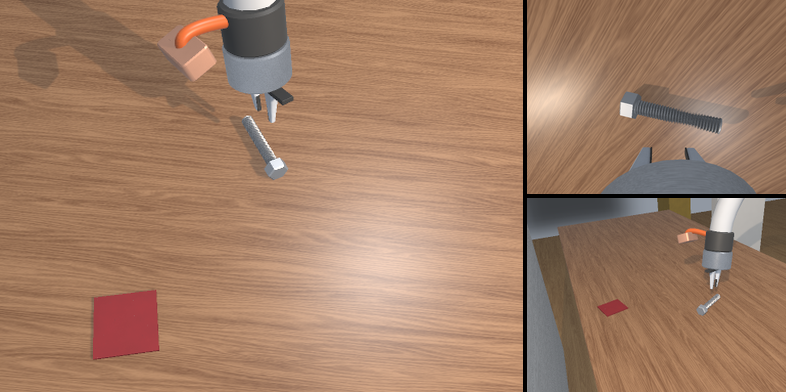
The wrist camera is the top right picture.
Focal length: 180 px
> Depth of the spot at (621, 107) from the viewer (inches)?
Its depth is about 6.8 inches.
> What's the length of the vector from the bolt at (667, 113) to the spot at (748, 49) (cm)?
It's about 9.1 centimeters.
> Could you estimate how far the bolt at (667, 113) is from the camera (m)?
That's 0.169 meters.
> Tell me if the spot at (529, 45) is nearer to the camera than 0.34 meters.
yes
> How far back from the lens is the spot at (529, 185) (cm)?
It's roughly 30.1 centimeters from the lens.
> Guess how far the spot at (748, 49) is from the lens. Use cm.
It's 15.0 centimeters away.
